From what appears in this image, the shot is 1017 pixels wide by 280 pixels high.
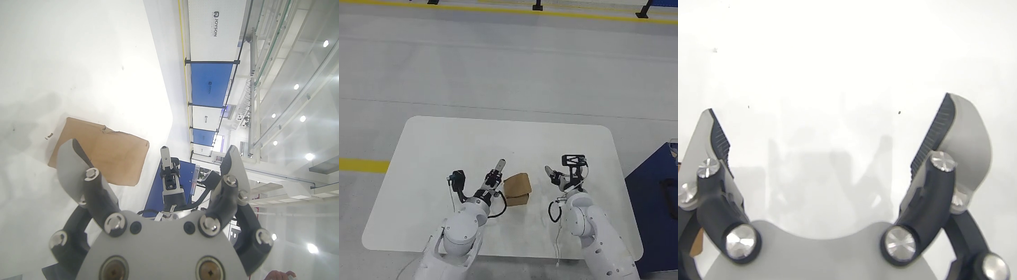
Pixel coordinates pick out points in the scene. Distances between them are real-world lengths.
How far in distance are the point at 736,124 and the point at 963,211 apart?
0.752 ft

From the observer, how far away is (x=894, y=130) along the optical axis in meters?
0.24

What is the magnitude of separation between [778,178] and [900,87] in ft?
0.55

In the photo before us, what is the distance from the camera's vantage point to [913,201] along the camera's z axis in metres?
0.08

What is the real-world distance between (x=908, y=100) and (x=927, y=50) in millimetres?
75

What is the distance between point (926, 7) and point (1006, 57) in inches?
4.54

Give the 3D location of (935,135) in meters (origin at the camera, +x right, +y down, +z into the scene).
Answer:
(0.036, -0.002, 0.093)

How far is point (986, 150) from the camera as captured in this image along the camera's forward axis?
3.31 inches

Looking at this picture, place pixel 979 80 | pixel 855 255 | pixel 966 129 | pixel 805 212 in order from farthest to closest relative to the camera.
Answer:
pixel 979 80 → pixel 805 212 → pixel 966 129 → pixel 855 255

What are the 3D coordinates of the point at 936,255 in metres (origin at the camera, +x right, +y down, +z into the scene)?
(0.078, 0.098, 0.216)

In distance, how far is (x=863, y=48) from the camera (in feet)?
0.87

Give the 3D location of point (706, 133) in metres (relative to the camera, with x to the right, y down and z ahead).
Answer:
(-0.063, -0.002, 0.091)

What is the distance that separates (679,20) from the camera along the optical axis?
275mm

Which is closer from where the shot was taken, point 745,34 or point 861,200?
point 861,200

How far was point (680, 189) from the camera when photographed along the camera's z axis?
0.08 m

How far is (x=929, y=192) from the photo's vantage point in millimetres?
77

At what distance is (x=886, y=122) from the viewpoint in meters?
0.24

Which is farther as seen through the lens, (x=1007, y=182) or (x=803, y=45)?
(x=803, y=45)

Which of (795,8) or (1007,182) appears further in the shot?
(795,8)

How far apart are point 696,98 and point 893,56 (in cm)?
25.6

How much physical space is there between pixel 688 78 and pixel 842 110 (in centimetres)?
21.3

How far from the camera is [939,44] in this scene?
267 millimetres

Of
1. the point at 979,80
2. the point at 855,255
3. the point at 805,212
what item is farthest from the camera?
the point at 979,80
